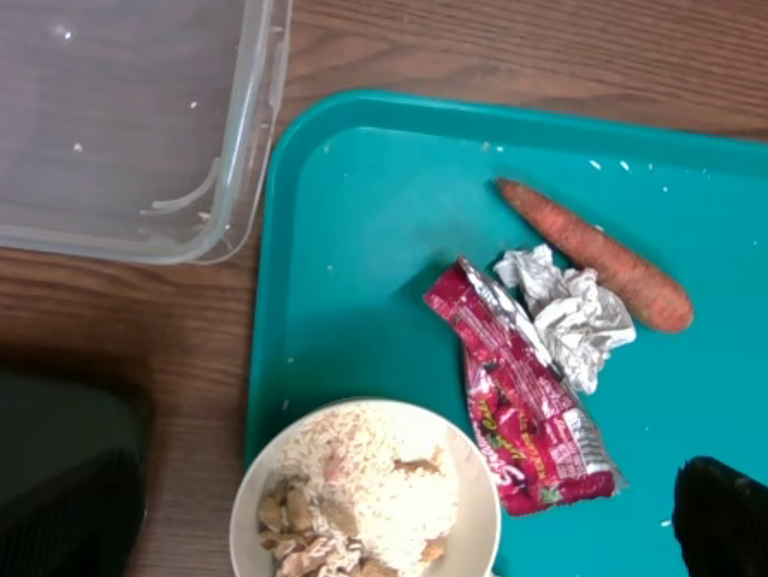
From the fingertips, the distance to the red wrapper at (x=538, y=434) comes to 19 centimetres.
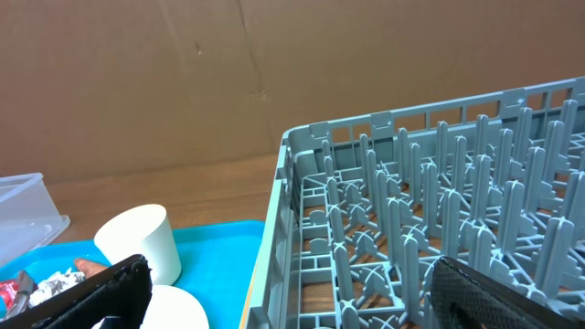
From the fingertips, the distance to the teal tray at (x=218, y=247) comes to 33 centimetres.
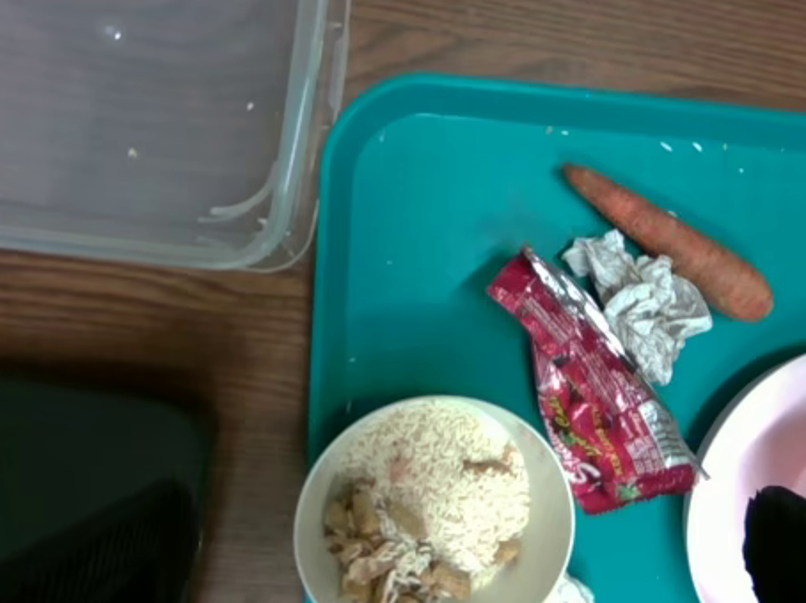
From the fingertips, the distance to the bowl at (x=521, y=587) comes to 20 centimetres.
